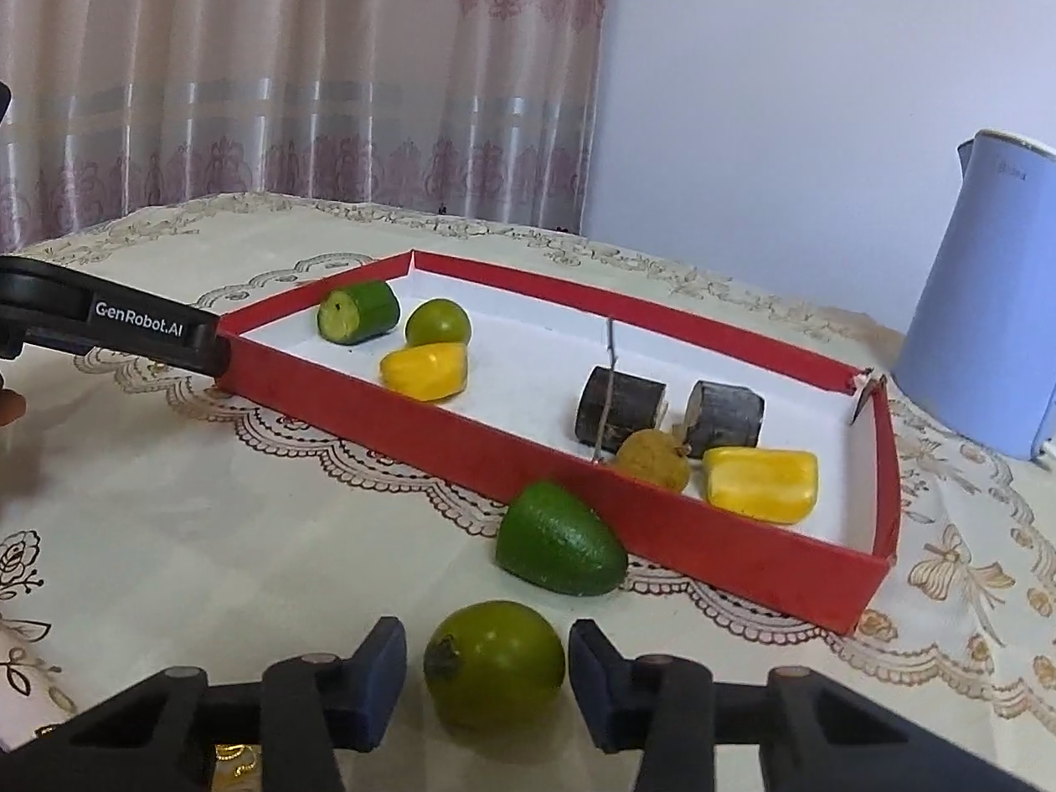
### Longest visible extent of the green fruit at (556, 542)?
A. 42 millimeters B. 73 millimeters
A

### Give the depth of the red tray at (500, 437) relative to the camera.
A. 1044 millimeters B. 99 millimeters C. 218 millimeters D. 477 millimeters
C

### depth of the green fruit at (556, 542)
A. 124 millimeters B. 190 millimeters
B

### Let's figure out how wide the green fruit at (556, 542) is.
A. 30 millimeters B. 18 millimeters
A

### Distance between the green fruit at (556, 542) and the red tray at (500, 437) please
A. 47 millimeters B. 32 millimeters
A

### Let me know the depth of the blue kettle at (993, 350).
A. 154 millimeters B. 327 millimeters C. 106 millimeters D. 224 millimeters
B

